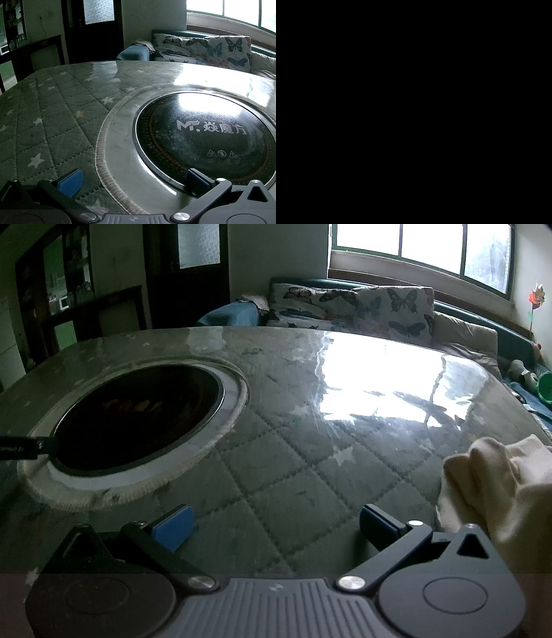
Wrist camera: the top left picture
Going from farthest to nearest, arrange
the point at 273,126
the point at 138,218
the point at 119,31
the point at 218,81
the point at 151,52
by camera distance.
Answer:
the point at 119,31 → the point at 151,52 → the point at 218,81 → the point at 273,126 → the point at 138,218

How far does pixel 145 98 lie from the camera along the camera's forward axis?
0.30m

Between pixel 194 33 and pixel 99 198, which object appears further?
pixel 194 33

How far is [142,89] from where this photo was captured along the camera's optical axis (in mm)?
331

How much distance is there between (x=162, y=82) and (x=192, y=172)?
26.0cm

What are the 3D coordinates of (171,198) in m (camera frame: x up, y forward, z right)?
(-0.080, 0.133, 0.032)

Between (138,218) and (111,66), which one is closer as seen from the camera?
(138,218)

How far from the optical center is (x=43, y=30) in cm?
195.8

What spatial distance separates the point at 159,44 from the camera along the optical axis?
5.425 ft

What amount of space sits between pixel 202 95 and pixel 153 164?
0.21 meters

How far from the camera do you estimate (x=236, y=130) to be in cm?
21.6

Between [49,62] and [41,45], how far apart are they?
14.59 inches

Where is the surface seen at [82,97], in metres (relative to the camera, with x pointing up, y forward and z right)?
(0.030, 0.310, -0.111)

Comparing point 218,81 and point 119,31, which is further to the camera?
point 119,31

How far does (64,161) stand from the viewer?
0.561ft

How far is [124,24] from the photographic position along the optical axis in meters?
1.81

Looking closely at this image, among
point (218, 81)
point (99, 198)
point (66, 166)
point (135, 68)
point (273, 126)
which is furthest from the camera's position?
point (135, 68)

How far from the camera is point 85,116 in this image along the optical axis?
0.829ft

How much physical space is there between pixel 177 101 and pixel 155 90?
5.7 cm

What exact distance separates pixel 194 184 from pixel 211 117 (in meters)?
0.15

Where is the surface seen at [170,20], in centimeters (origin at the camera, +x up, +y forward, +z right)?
(112.6, 170.8, 39.7)

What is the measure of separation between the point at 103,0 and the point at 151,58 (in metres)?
1.47

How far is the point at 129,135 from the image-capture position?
0.21 m
